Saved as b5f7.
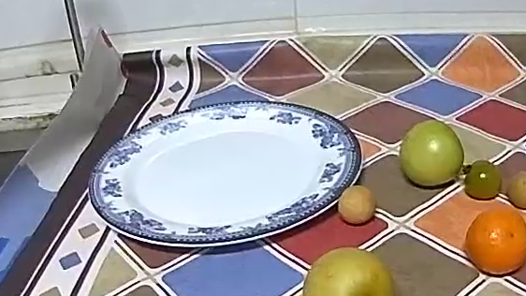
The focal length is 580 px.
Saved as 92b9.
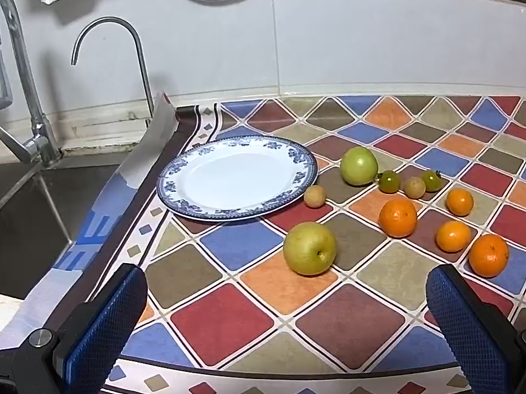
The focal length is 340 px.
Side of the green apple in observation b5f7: right.
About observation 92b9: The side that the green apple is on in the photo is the right.
